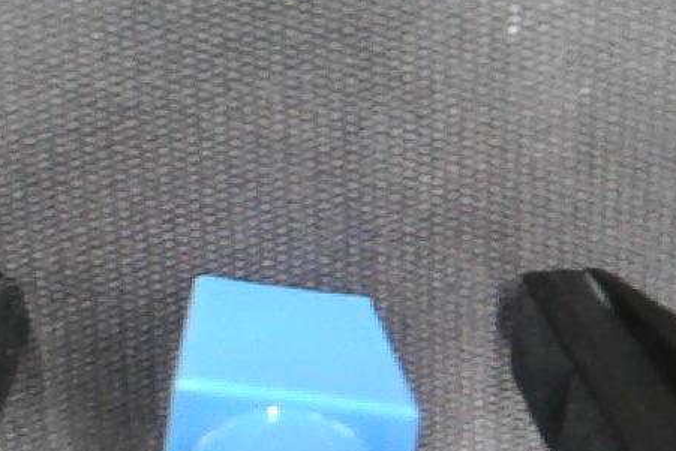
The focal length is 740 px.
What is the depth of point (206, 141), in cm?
12.7
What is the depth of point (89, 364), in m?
0.134
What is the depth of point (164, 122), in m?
0.127
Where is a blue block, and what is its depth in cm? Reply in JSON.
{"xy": [284, 352], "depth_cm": 10.3}
